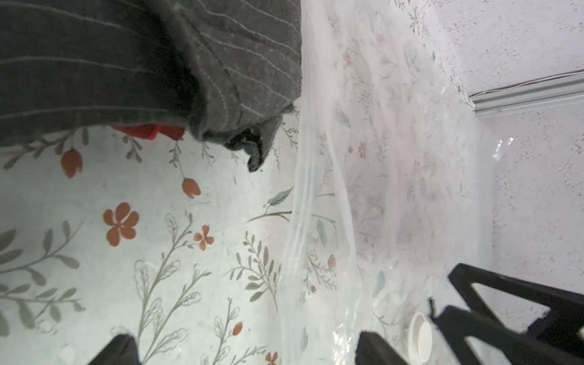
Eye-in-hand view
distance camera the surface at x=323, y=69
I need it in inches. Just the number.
9.3
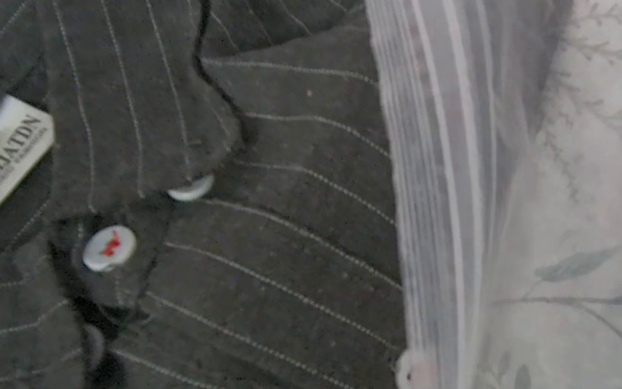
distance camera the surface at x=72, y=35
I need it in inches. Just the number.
6.6
